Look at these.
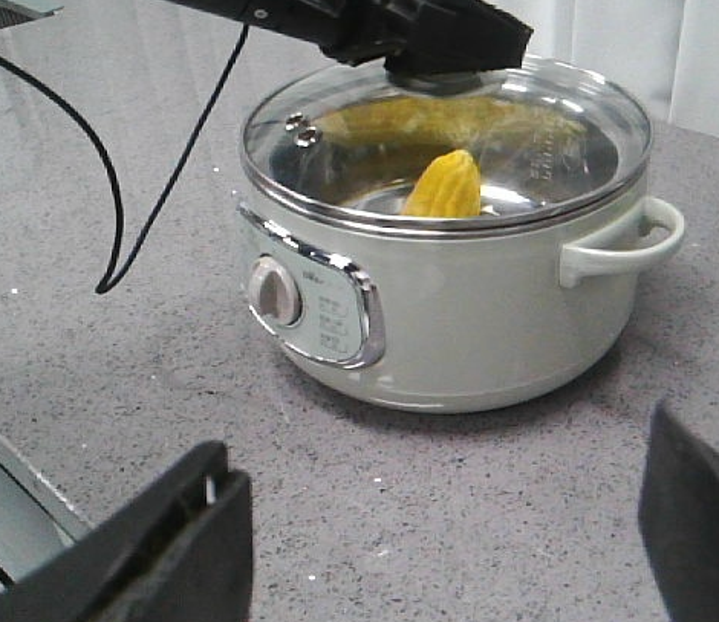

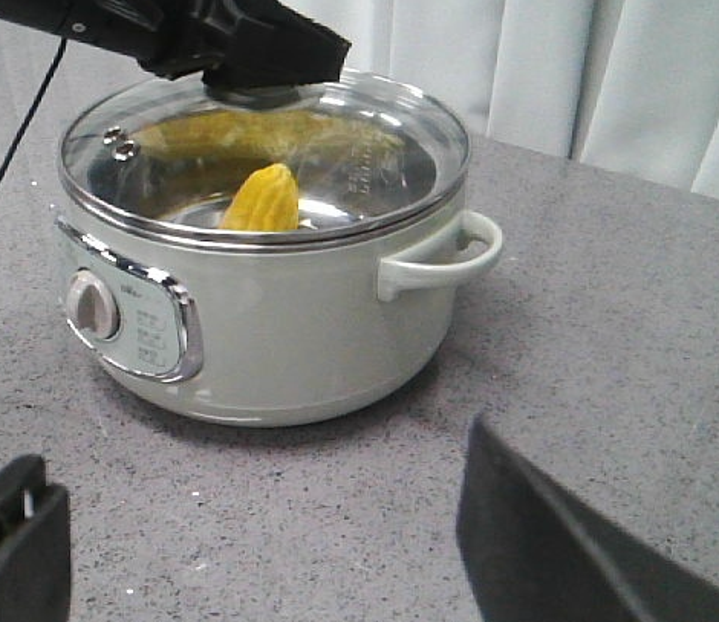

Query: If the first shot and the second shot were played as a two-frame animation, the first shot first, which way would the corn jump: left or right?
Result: Left.
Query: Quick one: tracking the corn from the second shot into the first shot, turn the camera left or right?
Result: Right.
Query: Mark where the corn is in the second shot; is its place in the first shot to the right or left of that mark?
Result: Right.
